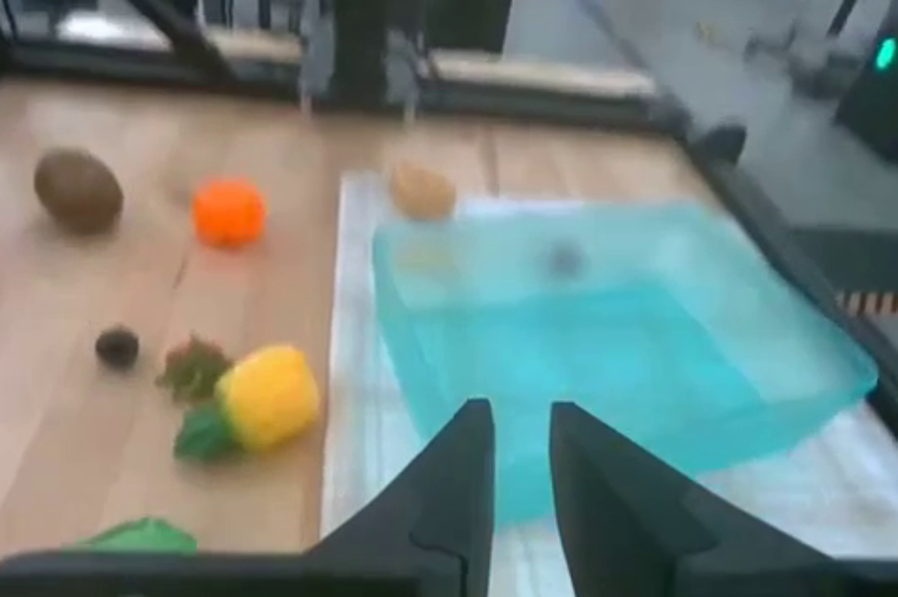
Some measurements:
[request] To line up with the cloth at 842,492, should the gripper sidestep left or right?
[reply] right
[request] From the camera's viewpoint, is the gripper to the left of the teal tupperware at 611,308?
[reply] yes
[request] To be placed on the teal tupperware at 611,308, does the cloth at 842,492 have to go down or up in the frame?
[reply] up
